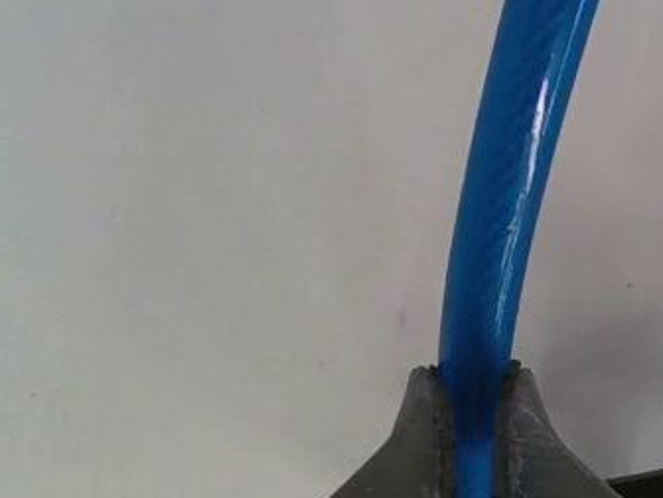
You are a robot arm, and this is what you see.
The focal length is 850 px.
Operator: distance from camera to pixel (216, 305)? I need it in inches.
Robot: Approx. 13.9 in.
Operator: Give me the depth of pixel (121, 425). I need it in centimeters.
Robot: Approx. 33.4 cm.
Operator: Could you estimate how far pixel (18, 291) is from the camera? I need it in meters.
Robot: Approx. 0.320 m.
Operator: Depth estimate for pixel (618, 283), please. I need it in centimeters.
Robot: Approx. 46.9 cm.
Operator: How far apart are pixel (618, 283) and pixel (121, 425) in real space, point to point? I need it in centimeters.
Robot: Approx. 28.1 cm.
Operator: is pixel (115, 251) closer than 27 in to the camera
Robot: Yes.
